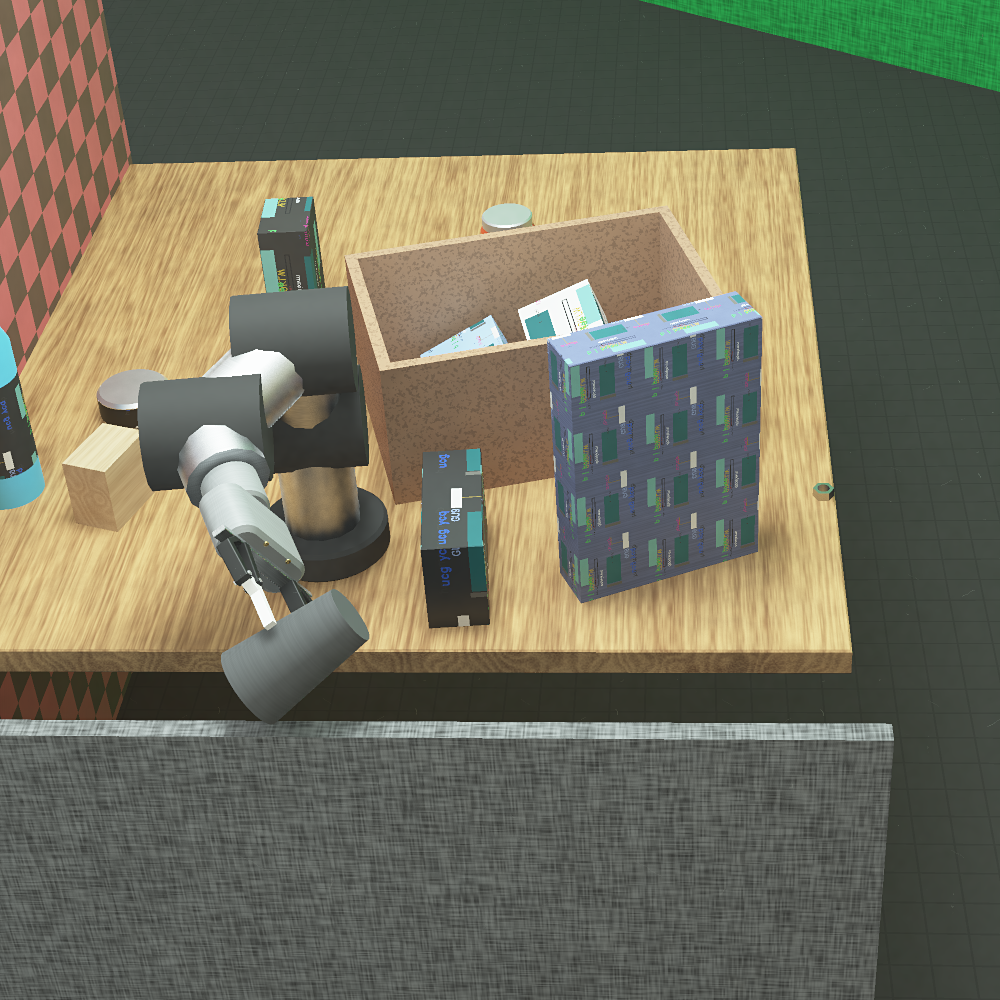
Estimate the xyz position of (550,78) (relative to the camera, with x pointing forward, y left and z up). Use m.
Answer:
(4.447, -0.117, 0.978)

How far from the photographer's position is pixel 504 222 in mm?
2336

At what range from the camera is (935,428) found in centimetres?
318.2

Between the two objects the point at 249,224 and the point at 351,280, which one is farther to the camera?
the point at 249,224

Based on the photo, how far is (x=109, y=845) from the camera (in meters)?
1.695

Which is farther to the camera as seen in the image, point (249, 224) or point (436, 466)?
point (249, 224)

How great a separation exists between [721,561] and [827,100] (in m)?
2.544

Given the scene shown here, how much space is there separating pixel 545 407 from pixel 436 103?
248.0 cm

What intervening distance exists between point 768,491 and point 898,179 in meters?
2.056

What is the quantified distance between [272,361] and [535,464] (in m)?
0.397

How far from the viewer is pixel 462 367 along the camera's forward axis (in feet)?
6.516

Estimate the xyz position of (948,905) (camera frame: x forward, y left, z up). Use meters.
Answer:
(2.343, -0.548, -0.496)

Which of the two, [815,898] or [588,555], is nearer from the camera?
[815,898]

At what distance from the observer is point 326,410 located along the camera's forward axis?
6.117ft

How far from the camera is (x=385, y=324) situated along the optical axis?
2.223 metres

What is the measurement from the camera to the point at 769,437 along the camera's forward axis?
212.7 cm

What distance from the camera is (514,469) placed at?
2073 millimetres
